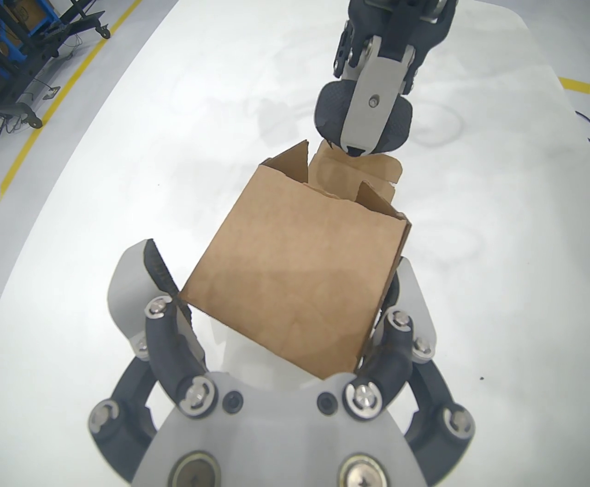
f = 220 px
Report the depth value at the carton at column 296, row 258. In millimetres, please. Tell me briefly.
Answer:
The camera is separated from the carton at column 296, row 258 by 96 mm.
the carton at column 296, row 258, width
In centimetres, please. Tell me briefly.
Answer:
The width across the carton at column 296, row 258 works out to 8 cm.
